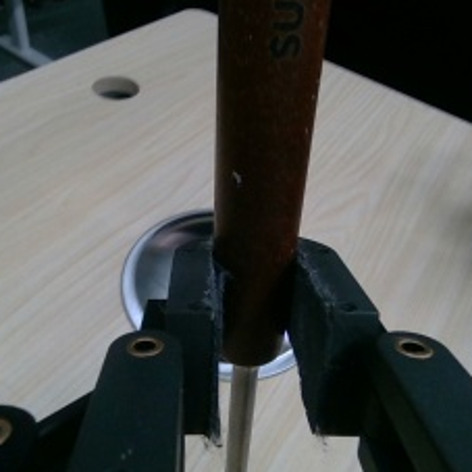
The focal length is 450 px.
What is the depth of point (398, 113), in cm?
52.2
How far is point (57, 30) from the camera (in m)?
1.917
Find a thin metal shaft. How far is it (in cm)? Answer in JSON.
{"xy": [244, 379], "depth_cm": 11.0}
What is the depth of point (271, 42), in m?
0.071
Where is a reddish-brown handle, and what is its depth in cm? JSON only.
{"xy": [271, 28], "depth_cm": 7.0}
